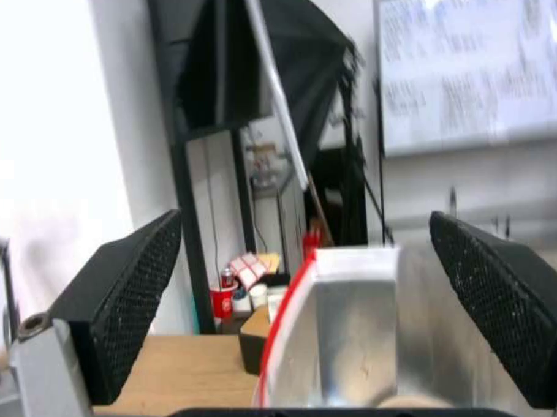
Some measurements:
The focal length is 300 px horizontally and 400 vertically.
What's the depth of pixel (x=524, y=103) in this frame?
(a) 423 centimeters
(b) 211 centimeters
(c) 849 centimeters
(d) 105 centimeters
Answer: (b)
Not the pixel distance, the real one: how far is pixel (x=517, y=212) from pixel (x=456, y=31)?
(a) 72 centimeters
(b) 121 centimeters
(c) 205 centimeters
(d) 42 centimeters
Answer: (b)
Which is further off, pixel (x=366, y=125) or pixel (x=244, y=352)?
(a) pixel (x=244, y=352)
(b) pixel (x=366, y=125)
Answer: (b)
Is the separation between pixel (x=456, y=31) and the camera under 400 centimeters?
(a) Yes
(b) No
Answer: (a)
